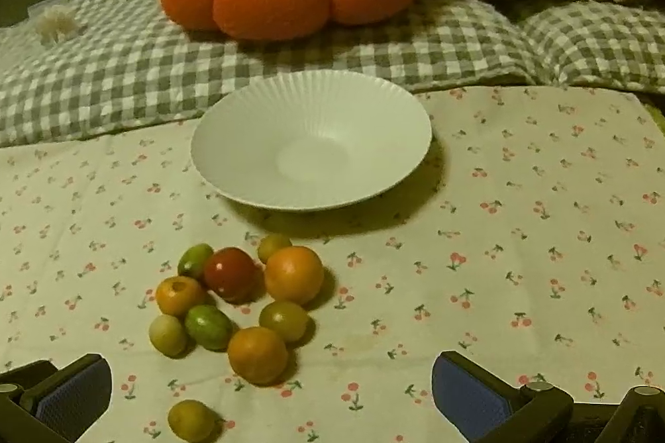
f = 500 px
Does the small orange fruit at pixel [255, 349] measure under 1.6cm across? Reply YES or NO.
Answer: NO
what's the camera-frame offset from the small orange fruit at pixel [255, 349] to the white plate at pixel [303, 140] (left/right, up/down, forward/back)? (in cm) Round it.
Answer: 4cm right / 16cm up / 18cm forward
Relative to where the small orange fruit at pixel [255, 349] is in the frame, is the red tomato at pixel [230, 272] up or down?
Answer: up
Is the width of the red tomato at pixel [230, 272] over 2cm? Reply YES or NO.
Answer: YES
